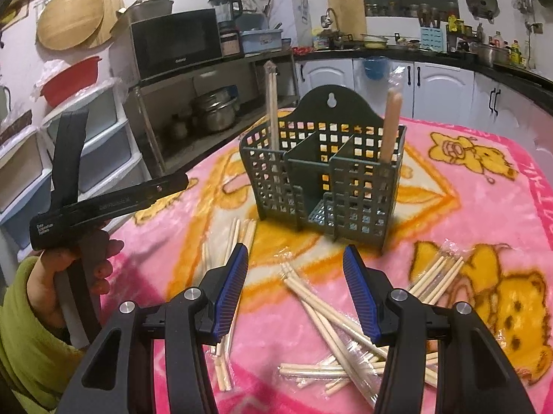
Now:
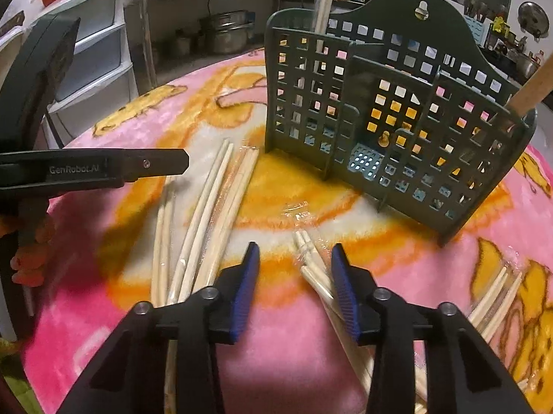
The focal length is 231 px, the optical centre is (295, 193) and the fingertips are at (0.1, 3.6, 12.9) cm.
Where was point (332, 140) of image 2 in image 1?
[294, 207]
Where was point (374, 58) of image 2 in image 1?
[307, 149]
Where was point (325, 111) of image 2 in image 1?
[285, 191]
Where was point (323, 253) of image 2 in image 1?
[299, 272]
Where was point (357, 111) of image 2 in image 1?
[300, 188]
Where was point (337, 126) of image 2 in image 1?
[294, 198]
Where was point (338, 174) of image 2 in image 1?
[306, 225]
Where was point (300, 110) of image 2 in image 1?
[272, 192]
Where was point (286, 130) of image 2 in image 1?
[269, 205]
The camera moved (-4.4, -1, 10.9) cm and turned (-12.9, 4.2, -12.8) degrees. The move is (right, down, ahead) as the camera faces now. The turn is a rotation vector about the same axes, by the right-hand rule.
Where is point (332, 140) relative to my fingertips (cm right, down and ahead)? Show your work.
Same point in image 1: (294, 207)
Lens distortion: small
Without the rotation = (294, 207) rotated by (12.9, -4.2, 12.8) degrees = (280, 153)
Disparity in x = 280 - 332 = -52 px
Pixels from centre = 280 - 295 = -15 px
Depth = (focal length * move right - pixels from centre * move ahead) / disparity = (231 * (-4.4) - (-15) * 10.9) / (-52) = (-1016.4 - (-163.5)) / (-52) = -852.9 / (-52) = 16.4 cm
Right of the camera = (x - centre x) * depth / focal length = (332 - 295) * 16.4 / 231 = 2.6 cm
Down from the camera = (y - centre y) * depth / focal length = (140 - 193) * 16.4 / 231 = -3.8 cm
From the fingertips = (right, down, depth) - fingertips = (2.6, -3.8, 16.4) - (0.1, 3.6, 12.9) = (2.5, -7.4, 3.5) cm
Between the fingers? no
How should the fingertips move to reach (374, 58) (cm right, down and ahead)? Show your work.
Same point in image 1: (307, 149)
Lens distortion: too large to triangulate
Estimated depth ~ 14.1 cm
Right of the camera ~ 5.8 cm
Down from the camera ~ -9.9 cm
From the fingertips = (right, down, depth) - fingertips = (5.8, -9.9, 14.1) - (0.1, 3.6, 12.9) = (5.7, -13.5, 1.2) cm
Between the fingers? no
